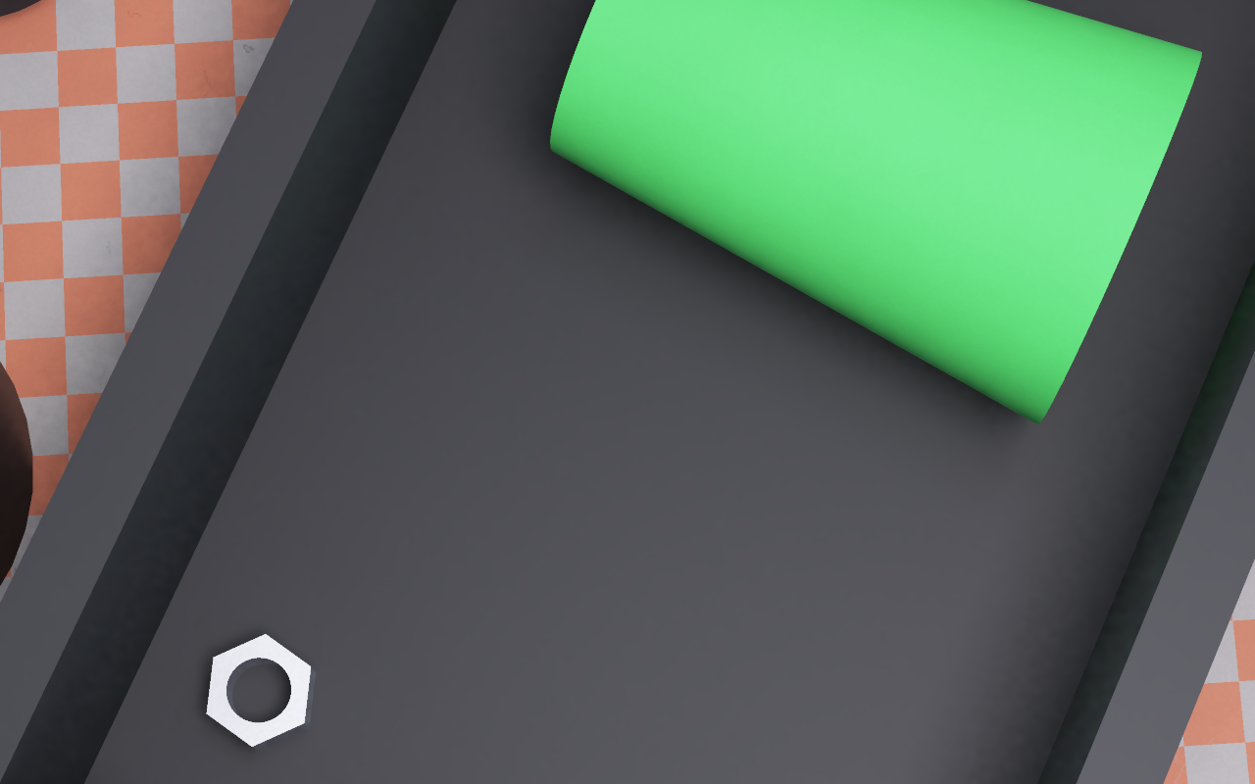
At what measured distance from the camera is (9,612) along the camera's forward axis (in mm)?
558

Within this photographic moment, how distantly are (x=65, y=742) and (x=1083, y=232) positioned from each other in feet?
0.692

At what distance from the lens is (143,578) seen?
59.7 centimetres

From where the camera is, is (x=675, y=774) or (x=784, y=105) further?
(x=675, y=774)

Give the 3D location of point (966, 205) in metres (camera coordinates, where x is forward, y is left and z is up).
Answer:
(0.575, -0.062, 0.034)

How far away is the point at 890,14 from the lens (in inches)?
23.02

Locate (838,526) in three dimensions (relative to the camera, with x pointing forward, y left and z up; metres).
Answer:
(0.635, -0.042, -0.027)

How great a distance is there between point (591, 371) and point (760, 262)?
0.053 metres

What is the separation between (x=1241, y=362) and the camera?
58.3 centimetres

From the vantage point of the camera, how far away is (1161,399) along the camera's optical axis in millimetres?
640

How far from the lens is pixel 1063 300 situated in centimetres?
57.4

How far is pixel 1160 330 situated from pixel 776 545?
0.090 m

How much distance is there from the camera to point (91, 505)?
1.845 feet

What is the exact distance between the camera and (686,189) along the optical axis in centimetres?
59.6

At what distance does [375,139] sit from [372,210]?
0.018 m

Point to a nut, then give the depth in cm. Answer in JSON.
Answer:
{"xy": [241, 662], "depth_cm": 61.9}

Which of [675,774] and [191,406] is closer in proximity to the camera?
[191,406]
